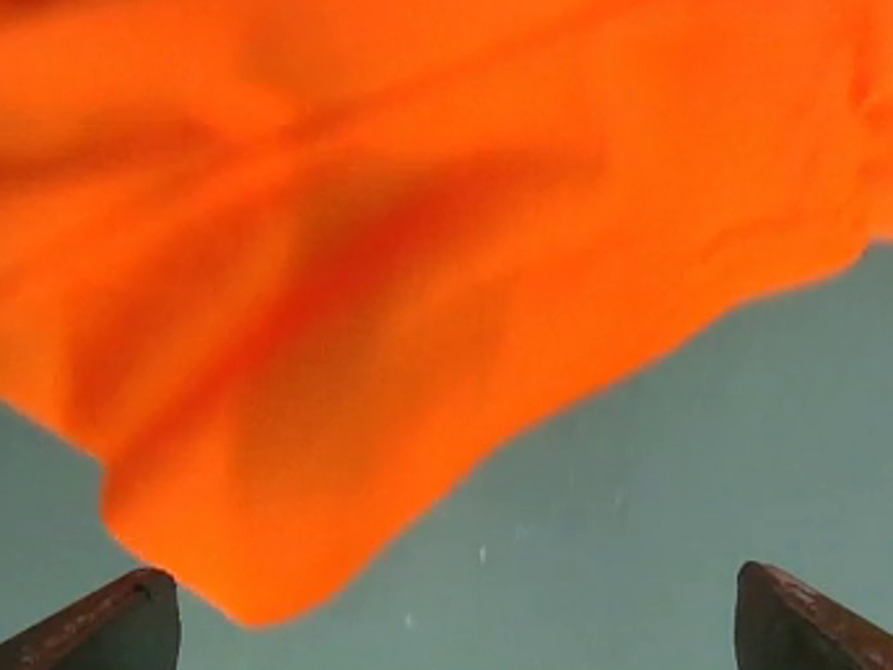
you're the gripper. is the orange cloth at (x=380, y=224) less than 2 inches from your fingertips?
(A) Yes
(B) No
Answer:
B
